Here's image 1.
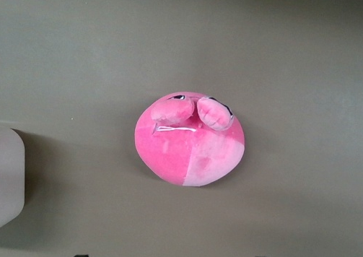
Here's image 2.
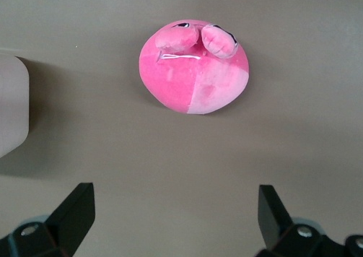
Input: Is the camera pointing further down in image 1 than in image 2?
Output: No.
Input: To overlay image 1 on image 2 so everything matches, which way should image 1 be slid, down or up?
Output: Up.
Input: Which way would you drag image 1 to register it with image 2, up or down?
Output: Up.
